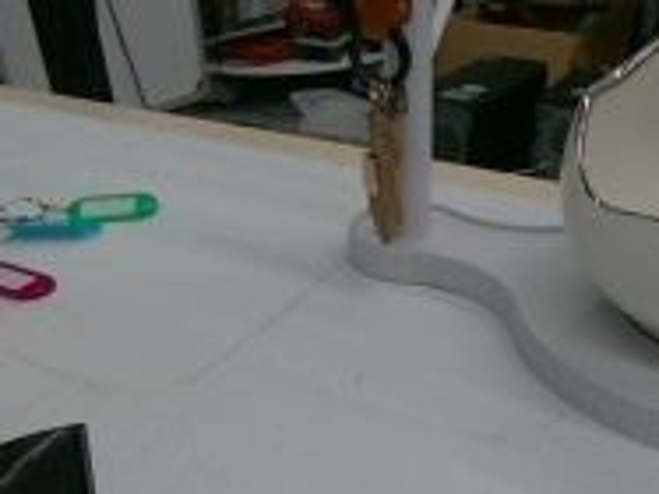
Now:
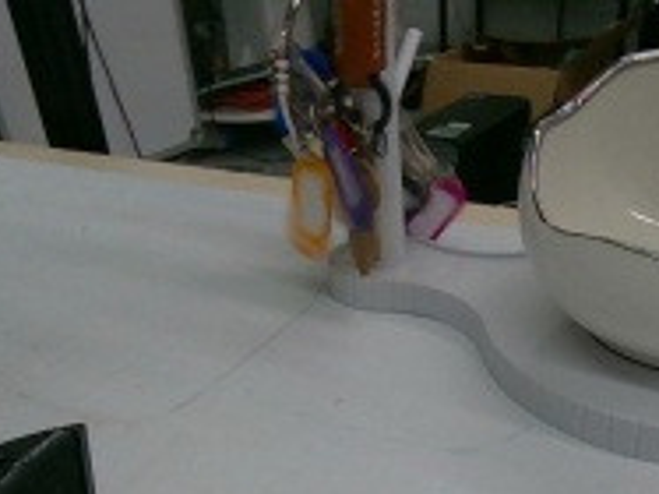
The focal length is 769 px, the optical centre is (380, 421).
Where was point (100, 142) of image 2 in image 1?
[104, 91]
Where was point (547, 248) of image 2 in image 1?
[592, 225]
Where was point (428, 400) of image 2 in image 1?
[454, 382]
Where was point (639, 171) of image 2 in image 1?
out of view
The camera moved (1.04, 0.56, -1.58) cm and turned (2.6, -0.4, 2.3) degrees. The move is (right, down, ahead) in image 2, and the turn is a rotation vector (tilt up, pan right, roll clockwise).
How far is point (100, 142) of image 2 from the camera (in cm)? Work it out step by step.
Same point in image 1: (104, 91)
Lens distortion: small
Corrected for the turn = (104, 91) rotated by (-2.6, 0.4, -2.3) degrees = (103, 143)
Shift in x = 103 - 100 = 3 px, too small to triangulate
Estimated depth ≈ 138.5 cm
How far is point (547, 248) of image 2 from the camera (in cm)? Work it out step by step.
Same point in image 1: (592, 225)
Lens distortion: small
Corrected for the turn = (592, 225) rotated by (-2.6, 0.4, -2.3) degrees = (588, 253)
Shift in x = 588 - 547 = 41 px
Pixels from centre = 588 - 380 = 208 px
Depth = (focal length * move right - pixels from centre * move ahead) / shift = (769 * 1.04 - 208 * (-1.58)) / 41 = (799.76 - (-328.64)) / 41 = 1128.4 / 41 = 27.5 cm
